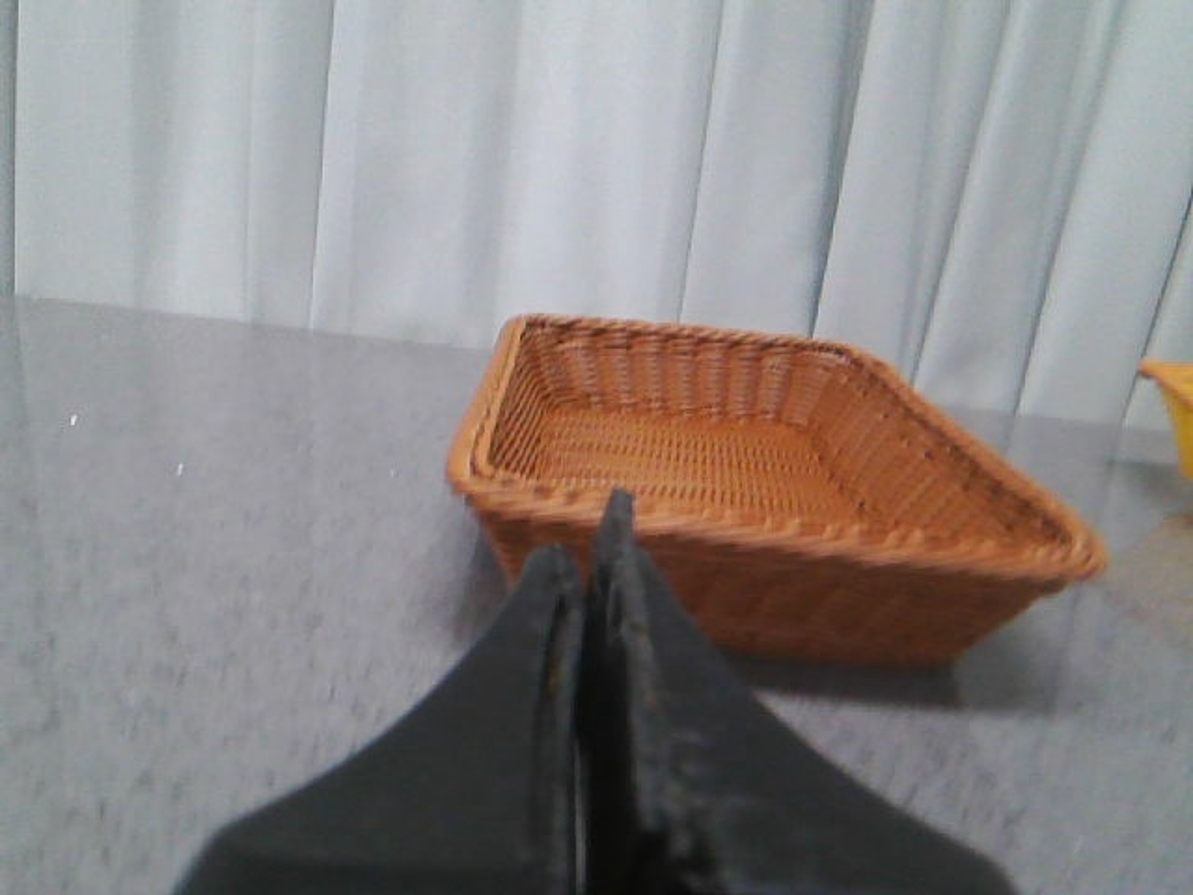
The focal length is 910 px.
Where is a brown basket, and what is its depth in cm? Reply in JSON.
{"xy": [809, 502], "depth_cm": 48.8}
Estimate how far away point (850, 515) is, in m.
0.47
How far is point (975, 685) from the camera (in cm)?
35.6
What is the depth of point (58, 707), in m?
0.28
